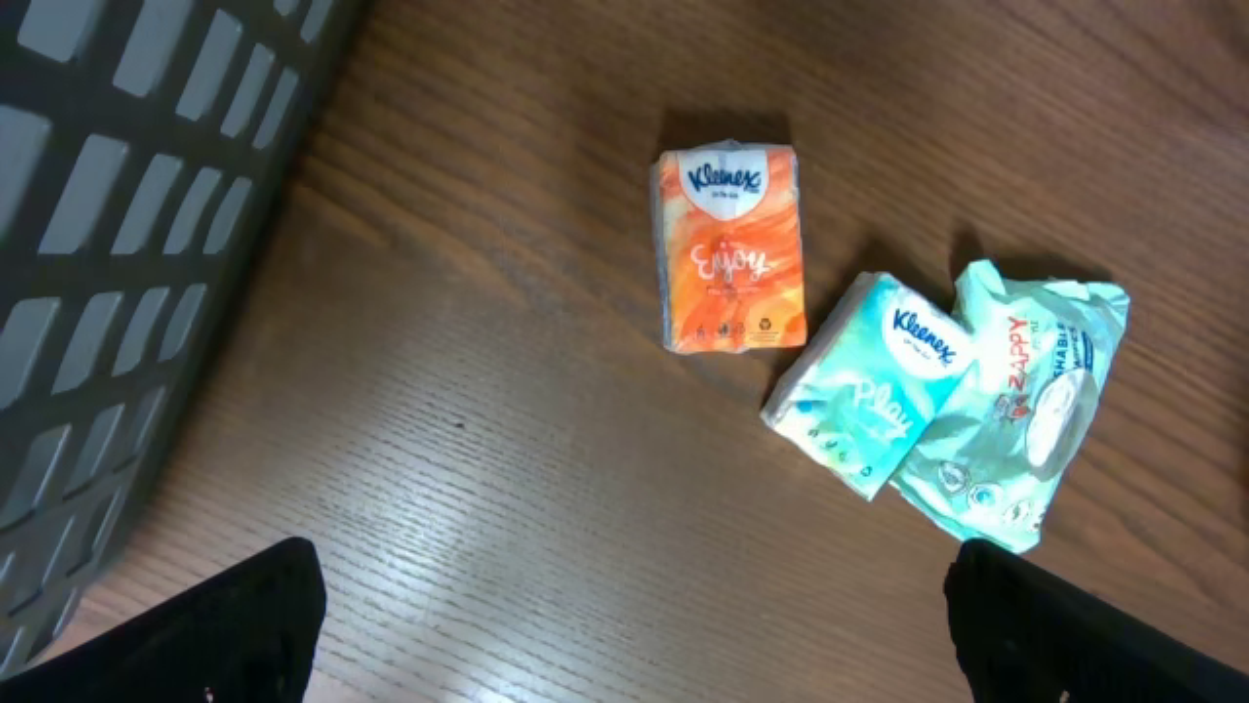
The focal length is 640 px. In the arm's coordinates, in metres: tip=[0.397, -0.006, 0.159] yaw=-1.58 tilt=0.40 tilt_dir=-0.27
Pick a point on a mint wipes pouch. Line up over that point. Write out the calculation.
Mint wipes pouch: at (978, 477)
Where the gripper would land: (582, 407)
Error right in the picture: about 0.154 m
Error up in the picture: about -0.024 m
Picture right, in the arm's axes = (cos(yaw), sin(yaw)) = (cos(-1.58), sin(-1.58)) = (-0.009, -1.000)
Picture up, in the arm's axes = (-sin(yaw), cos(yaw)) = (1.000, -0.009)
Move = error right * picture right + error up * picture up = 0.154 * (-0.009, -1.000) + (-0.024) * (1.000, -0.009) = (-0.025, -0.154) m
Target = tip + move = (0.397, -0.006) + (-0.025, -0.154) = (0.372, -0.160) m
Length of the move = sqrt((-0.025)^2 + (-0.154)^2) = 0.156 m
Lined up before moving (within 0.02 m)? 0.156 >= 0.02, so no
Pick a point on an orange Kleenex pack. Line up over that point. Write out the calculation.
Orange Kleenex pack: at (726, 184)
Where the gripper would land: (582, 407)
Error right in the picture: about 0.051 m
Error up in the picture: about 0.086 m
Picture right, in the arm's axes = (cos(yaw), sin(yaw)) = (cos(-1.58), sin(-1.58)) = (-0.009, -1.000)
Picture up, in the arm's axes = (-sin(yaw), cos(yaw)) = (1.000, -0.009)
Move = error right * picture right + error up * picture up = 0.051 * (-0.009, -1.000) + 0.086 * (1.000, -0.009) = (0.086, -0.052) m
Target = tip + move = (0.397, -0.006) + (0.086, -0.052) = (0.483, -0.058) m
Length of the move = sqrt(0.086^2 + (-0.052)^2) = 0.100 m
Lined up before moving (within 0.02 m)? 0.100 >= 0.02, so no
